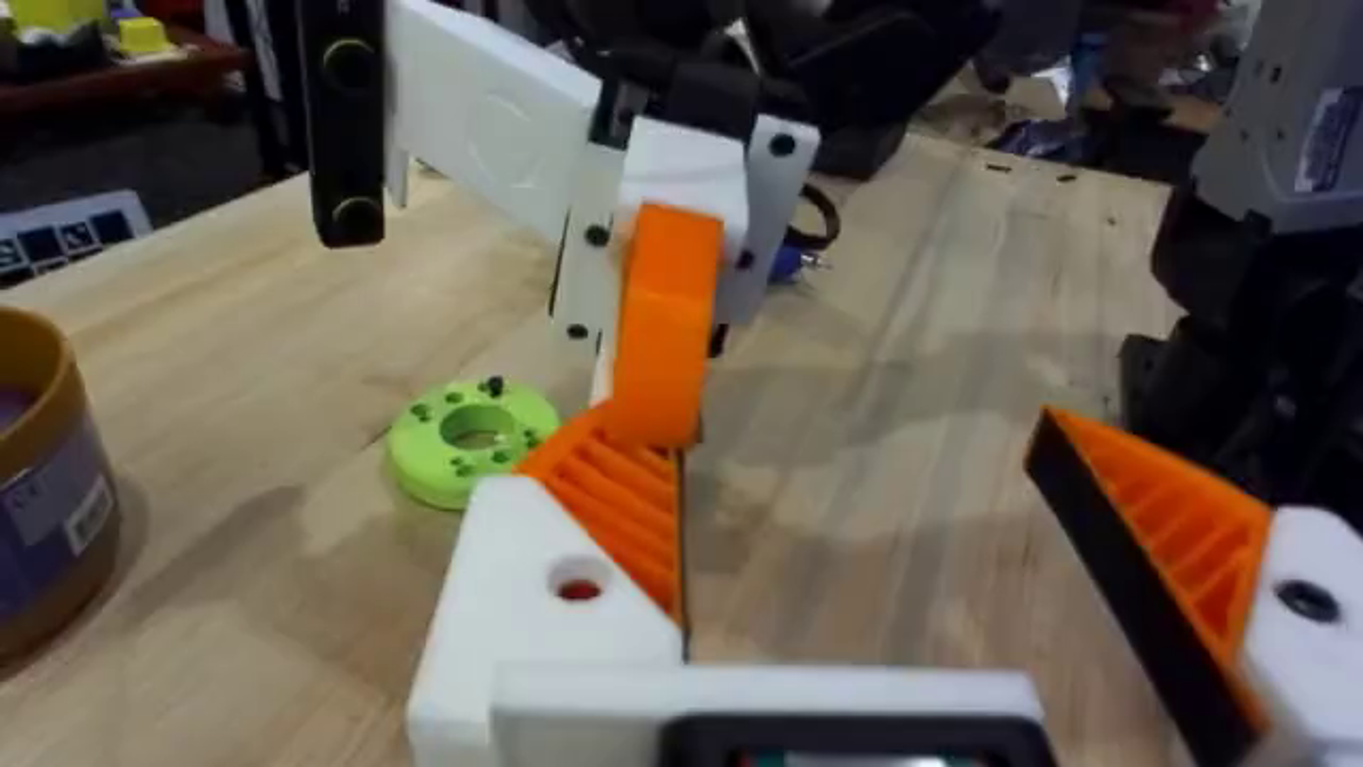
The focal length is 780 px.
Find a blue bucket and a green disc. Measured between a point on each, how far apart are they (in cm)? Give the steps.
Blue bucket: pixel (39, 501), depth: about 28.5 cm
Green disc: pixel (473, 439), depth: about 42.4 cm
Difference across the image: about 12.4 cm
Depth difference = 42.4 - 28.5 = 13.9 cm
Straight-line distance = sqrt(difference across the image^2 + depth difference^2) = sqrt(12.4^2 + 13.9^2) = 18.6 cm
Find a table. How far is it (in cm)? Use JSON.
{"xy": [916, 365], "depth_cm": 52.1}
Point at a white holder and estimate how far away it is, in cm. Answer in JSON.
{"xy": [714, 182], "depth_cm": 19.4}
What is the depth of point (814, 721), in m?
0.109
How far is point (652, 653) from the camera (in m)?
0.126
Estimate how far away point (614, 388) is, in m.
0.167
